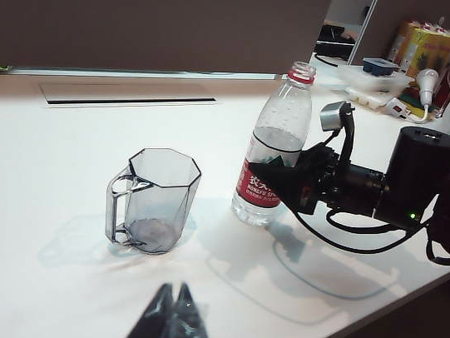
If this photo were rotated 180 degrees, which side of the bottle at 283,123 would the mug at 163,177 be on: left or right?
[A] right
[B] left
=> [A] right
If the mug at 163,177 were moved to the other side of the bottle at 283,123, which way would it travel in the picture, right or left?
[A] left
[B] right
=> [B] right
